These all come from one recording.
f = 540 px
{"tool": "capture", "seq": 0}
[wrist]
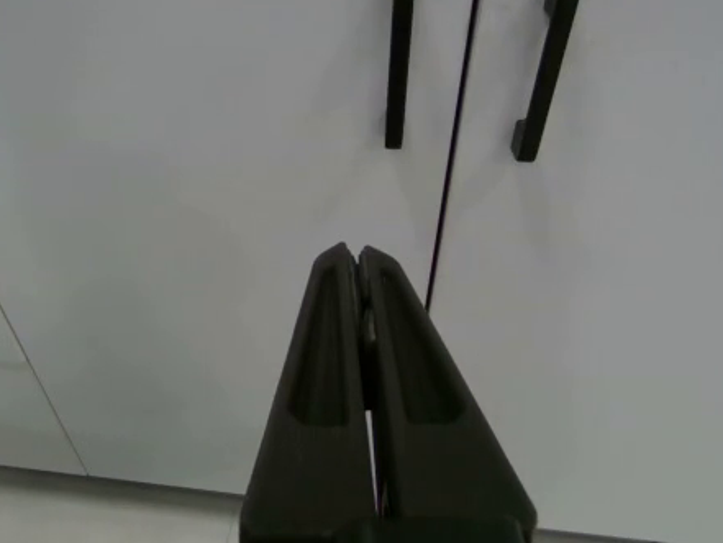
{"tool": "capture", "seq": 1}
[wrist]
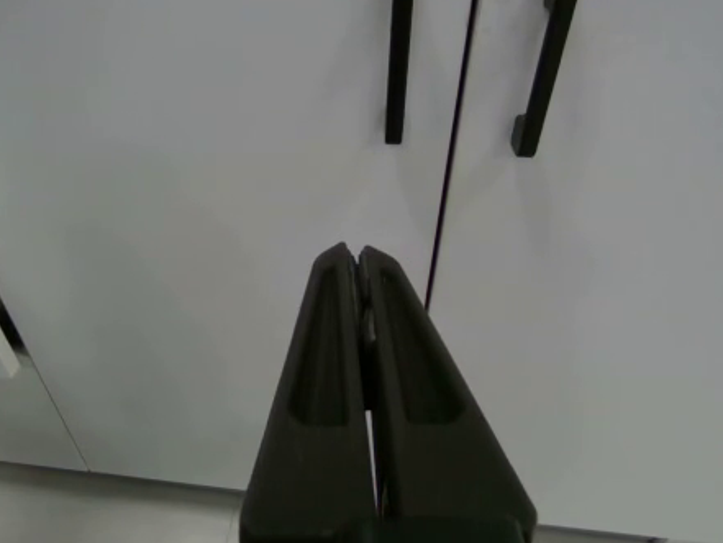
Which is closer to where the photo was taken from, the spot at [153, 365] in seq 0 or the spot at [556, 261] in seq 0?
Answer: the spot at [556, 261] in seq 0
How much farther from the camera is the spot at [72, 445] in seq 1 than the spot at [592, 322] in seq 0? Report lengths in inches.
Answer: 7.2 inches
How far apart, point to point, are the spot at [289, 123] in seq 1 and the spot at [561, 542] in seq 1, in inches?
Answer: 25.2 inches
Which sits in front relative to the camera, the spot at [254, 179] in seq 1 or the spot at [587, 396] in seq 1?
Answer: the spot at [254, 179] in seq 1
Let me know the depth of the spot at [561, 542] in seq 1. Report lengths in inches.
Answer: 27.2 inches
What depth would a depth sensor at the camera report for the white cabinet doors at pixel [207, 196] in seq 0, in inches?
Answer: 14.5 inches
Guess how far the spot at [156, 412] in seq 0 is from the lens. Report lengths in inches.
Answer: 20.8 inches
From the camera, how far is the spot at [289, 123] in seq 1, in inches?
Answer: 13.1 inches
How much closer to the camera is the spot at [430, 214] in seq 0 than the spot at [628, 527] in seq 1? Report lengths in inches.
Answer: 8.9 inches
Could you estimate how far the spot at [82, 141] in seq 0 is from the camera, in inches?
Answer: 13.7 inches
